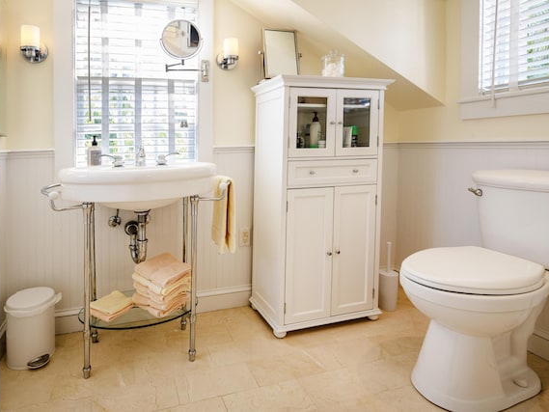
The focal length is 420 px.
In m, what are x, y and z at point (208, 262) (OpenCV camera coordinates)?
(-0.37, 0.32, 2.40)

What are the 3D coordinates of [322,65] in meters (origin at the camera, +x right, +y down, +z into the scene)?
(0.26, -0.75, 2.26)

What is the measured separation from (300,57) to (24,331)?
1.94 m

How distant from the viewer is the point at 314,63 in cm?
247

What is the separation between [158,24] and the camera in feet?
7.19

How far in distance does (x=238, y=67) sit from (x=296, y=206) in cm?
87

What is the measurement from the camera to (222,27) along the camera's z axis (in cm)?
228

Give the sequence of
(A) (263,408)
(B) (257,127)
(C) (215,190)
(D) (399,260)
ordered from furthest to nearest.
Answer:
(D) (399,260), (B) (257,127), (C) (215,190), (A) (263,408)

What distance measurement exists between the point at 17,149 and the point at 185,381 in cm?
131

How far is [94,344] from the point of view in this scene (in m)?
2.04

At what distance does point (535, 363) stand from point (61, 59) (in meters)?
2.55

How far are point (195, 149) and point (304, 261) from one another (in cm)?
85

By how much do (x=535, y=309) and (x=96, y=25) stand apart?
7.53 ft

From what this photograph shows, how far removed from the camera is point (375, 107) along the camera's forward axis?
2.14 m

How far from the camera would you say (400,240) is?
282 centimetres

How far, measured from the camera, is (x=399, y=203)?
2.82m

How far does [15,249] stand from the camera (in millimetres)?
2032

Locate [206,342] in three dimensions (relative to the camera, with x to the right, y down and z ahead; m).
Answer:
(-0.33, 0.66, 2.07)

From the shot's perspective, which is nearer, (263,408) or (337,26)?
(263,408)

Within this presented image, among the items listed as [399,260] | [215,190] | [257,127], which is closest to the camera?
[215,190]

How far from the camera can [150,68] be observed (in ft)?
7.21

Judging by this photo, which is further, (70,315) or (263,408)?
(70,315)
